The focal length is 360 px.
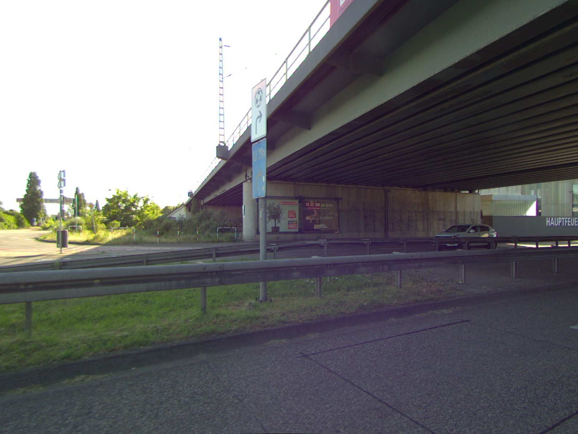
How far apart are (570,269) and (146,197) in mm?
50650

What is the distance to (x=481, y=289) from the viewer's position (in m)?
7.03

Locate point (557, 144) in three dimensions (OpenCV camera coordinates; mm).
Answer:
(12941, -3344, 17432)

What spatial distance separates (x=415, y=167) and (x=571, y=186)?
192 feet

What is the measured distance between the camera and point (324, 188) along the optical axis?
30.7 meters

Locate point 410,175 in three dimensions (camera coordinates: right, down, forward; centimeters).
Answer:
(994, -325, 2920)

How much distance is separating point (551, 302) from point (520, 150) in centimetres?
1502

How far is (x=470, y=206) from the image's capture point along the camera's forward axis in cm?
3948

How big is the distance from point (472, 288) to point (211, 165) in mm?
34013

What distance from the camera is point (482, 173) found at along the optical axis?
30.6 m

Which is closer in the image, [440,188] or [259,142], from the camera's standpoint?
[259,142]

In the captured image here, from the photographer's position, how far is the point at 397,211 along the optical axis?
113 ft

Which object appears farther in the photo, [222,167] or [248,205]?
[222,167]

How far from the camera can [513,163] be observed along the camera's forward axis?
23746 millimetres

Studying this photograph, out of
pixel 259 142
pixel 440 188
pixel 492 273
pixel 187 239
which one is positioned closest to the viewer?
pixel 259 142

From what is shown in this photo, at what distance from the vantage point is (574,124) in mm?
13693

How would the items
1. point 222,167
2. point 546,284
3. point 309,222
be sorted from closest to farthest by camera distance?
point 546,284
point 309,222
point 222,167

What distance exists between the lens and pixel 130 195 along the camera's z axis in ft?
166

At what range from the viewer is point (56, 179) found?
15.6 meters

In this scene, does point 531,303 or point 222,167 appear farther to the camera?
point 222,167

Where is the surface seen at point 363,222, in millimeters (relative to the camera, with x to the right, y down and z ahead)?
(6863, 469, 32722)

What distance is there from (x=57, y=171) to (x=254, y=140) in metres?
13.6

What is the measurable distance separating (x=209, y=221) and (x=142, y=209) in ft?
65.5
